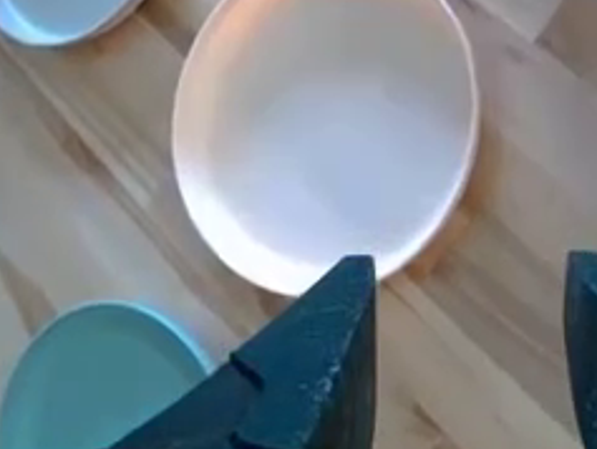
Pixel <472, 374> — depth in centimetres? Just the number.
40.4
Quick one: pixel <149, 367> or pixel <590, 223>, which is farther out from the camera?
pixel <149, 367>
Is pixel <39, 44> more in the foreground than pixel <510, 97>?
nope
Distance of pixel <585, 321> from the lens in centimetres? Just the number.
9.3
